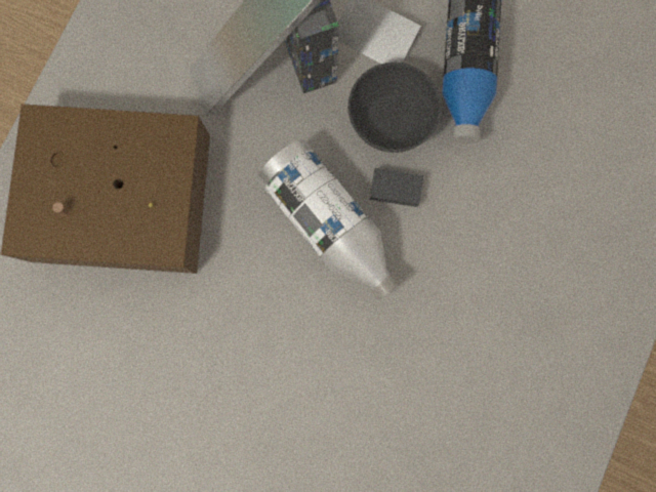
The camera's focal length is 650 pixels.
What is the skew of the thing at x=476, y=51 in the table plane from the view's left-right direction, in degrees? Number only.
85
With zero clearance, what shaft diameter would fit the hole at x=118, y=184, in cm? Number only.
1.2
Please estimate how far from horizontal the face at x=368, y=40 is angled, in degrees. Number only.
22
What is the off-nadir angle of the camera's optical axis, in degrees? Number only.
8
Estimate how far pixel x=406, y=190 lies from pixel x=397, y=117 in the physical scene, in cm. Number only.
9.2
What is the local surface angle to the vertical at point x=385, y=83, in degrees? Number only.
40
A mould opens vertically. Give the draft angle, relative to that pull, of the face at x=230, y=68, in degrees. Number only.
37
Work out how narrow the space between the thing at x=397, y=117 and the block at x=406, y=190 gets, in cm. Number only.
2.0
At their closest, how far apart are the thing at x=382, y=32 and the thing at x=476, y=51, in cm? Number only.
3.0
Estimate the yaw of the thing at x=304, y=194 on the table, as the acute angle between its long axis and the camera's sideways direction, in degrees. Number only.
51
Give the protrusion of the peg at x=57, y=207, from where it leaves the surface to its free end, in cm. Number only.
2.0
